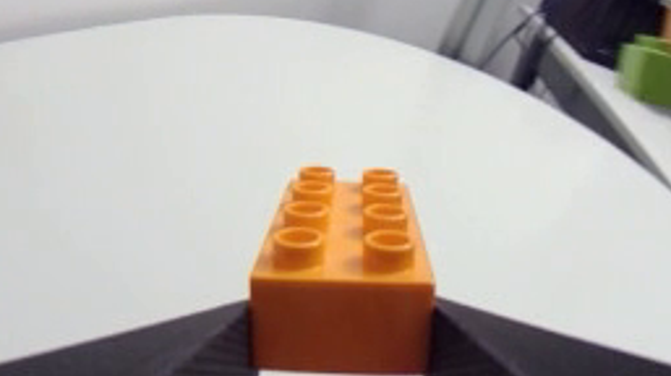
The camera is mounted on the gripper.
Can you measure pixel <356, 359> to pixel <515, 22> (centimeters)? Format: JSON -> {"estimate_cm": 141}
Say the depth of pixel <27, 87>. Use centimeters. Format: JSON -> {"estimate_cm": 49}
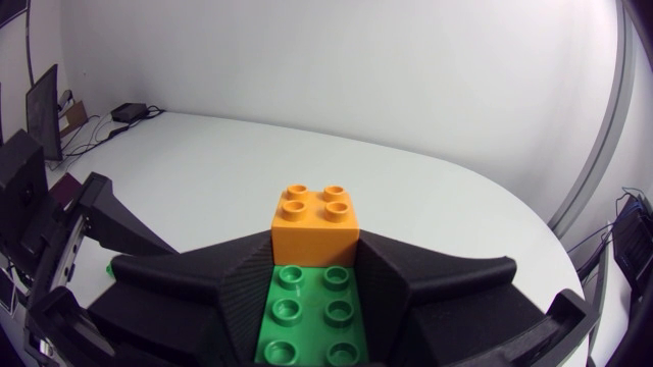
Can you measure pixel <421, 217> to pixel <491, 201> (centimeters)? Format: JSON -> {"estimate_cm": 25}
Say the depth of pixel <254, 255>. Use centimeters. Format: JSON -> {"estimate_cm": 6}
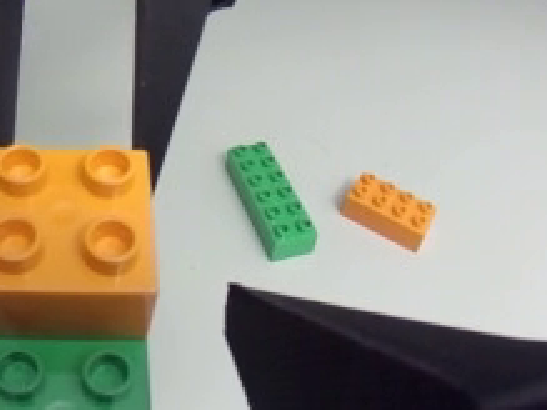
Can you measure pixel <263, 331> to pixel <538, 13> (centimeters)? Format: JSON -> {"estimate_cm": 82}
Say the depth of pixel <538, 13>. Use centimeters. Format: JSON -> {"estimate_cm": 75}
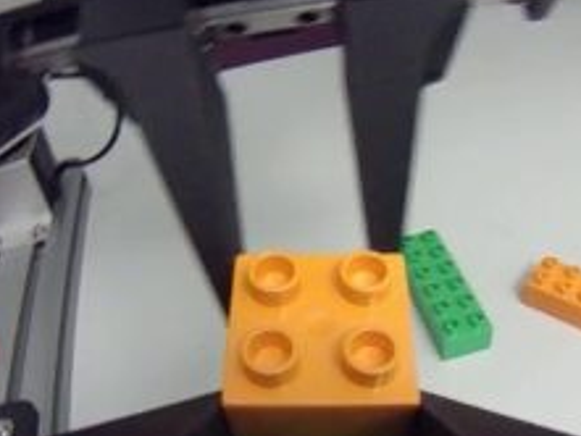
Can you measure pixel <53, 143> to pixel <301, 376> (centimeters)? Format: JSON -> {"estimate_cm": 61}
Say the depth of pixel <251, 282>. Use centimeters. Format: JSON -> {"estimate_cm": 11}
